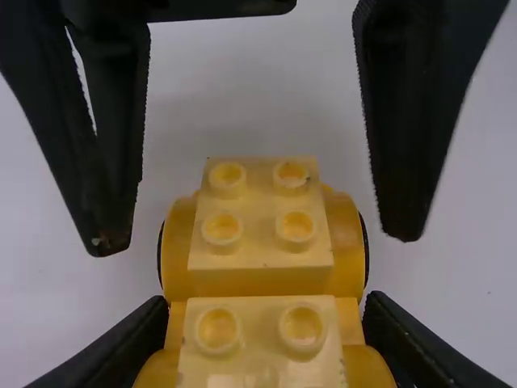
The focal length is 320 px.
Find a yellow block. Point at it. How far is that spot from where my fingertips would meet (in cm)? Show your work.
Where the fingertips would meet: pixel (266, 311), depth: about 9.5 cm
Yellow block: pixel (250, 341), depth: about 6.1 cm
Ahead = object depth - fingertip depth = 6.1 - 9.5 = -3.4 cm
Right of the fingertips: about -0.3 cm
Down from the fingertips: about -0.7 cm
Distance = sqrt(ahead^2 + right^2 + down^2) = sqrt((-3.4)^2 + (-0.3)^2 + (-0.7)^2) = 3.5 cm
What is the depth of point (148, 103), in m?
0.174
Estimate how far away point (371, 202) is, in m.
0.131
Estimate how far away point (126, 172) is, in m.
0.082
